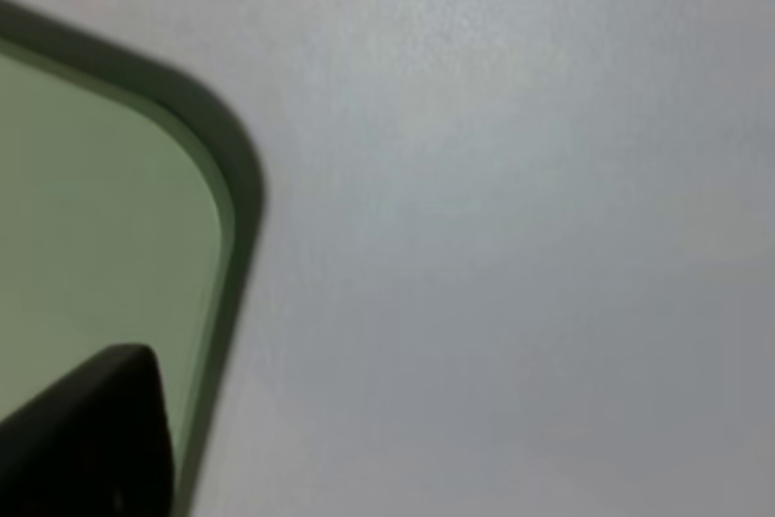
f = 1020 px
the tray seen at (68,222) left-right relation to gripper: left
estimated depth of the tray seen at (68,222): 30.3 centimeters
